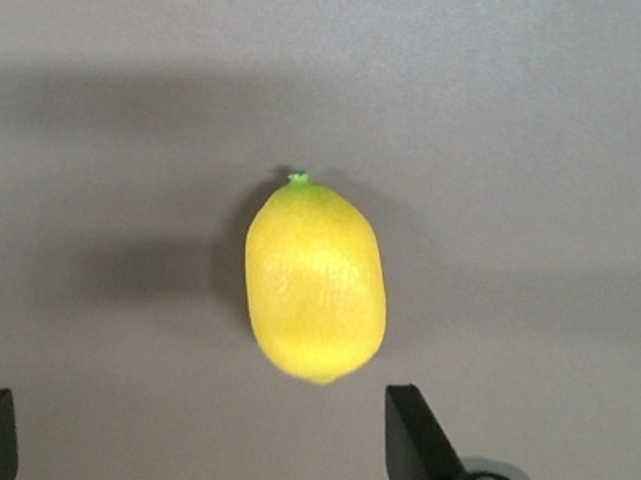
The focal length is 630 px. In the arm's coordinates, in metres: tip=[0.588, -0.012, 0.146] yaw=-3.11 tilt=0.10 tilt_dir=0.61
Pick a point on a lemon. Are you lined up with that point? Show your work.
Lemon: pixel (314, 282)
Where the gripper would land: (243, 236)
Error right in the picture ≈ 0.032 m
Error up in the picture ≈ 0.000 m
Picture right, in the arm's axes = (cos(yaw), sin(yaw)) = (cos(-3.11), sin(-3.11)) = (-1.000, -0.032)
Picture up, in the arm's axes = (-sin(yaw), cos(yaw)) = (0.032, -1.000)
Move = error right · picture right + error up · picture up = 0.032 · (-1.000, -0.032) + 0.000 · (0.032, -1.000) = (-0.032, -0.001) m
New position = tip + move = (0.588, -0.012) + (-0.032, -0.001) = (0.556, -0.013) m
Distance to move = √((-0.032)² + (-0.001)²) = 0.032 m
Lined up (within 0.02 m)? 0.032 ≥ 0.02, so no
